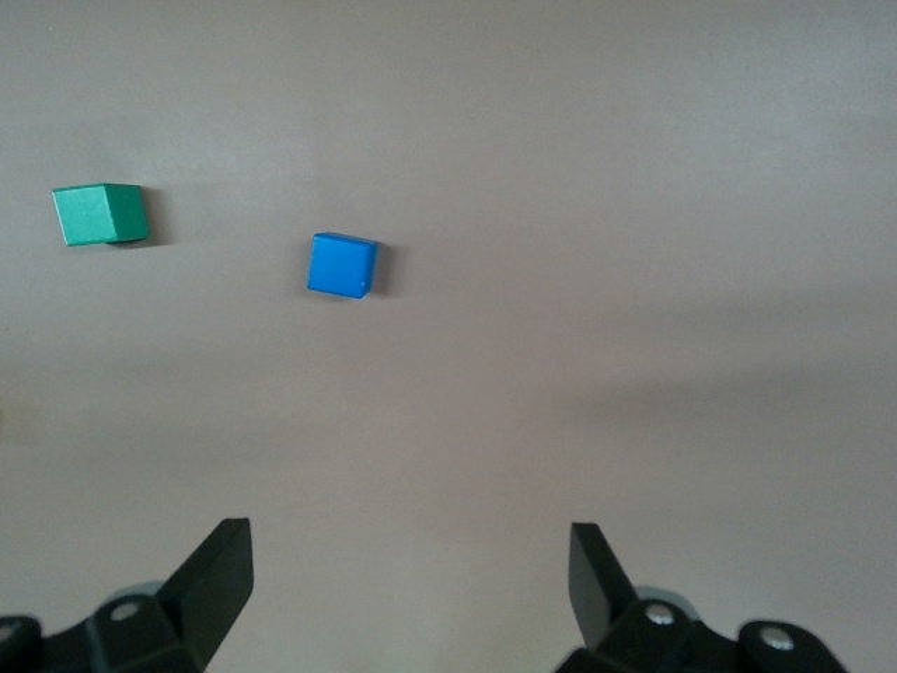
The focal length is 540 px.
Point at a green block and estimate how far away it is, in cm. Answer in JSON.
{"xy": [100, 215], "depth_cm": 46.6}
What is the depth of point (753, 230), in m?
0.494
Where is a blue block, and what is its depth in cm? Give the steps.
Pixel: (342, 264)
Opposite edges: (310, 260), (373, 271)
Apparent size = sqrt((373 - 310)^2 + (271 - 260)^2) = 64 px
Actual size ≈ 5.5 cm
Distance = focal length * actual size / apparent size = 540 * 5.5 / 64 = 46.4 cm
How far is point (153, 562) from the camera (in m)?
0.601
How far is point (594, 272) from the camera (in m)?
0.508
